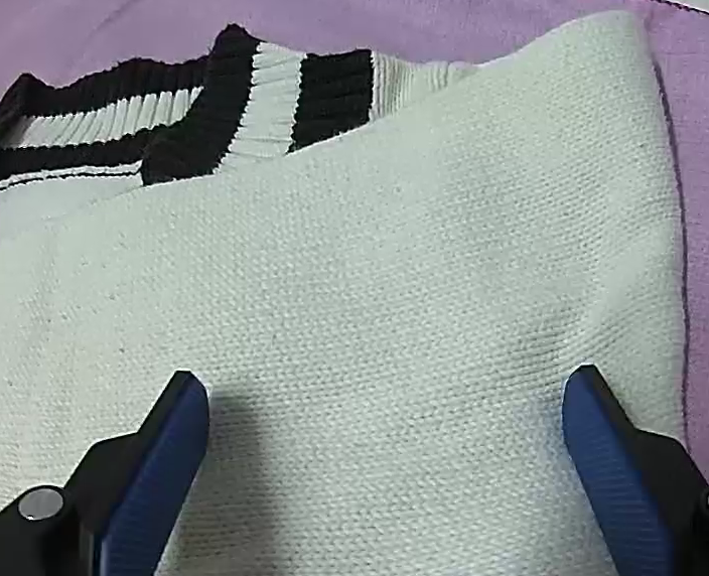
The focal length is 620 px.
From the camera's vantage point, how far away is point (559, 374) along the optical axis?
0.117 meters

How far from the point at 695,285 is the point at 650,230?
0.016 meters

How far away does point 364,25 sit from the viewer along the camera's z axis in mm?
210

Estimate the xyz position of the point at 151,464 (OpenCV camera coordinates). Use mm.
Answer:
(-32, 28, 92)

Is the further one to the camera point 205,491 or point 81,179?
point 81,179

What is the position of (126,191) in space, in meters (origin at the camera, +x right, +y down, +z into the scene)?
(-0.072, -0.029, 0.184)

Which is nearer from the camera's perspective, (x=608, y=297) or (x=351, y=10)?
(x=608, y=297)

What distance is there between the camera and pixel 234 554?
109 millimetres

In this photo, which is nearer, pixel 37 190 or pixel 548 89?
pixel 548 89

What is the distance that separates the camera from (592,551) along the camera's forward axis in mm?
94

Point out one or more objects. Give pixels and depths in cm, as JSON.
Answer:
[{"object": "sweater", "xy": [344, 302], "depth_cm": 13.9}]

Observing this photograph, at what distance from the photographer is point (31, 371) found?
0.148 metres

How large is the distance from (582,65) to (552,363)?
0.258 feet

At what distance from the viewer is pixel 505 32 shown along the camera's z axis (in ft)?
0.620

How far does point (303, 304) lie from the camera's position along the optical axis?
0.462ft

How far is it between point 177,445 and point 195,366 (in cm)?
3.6

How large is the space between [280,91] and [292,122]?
0.018 metres

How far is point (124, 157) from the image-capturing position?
203 millimetres
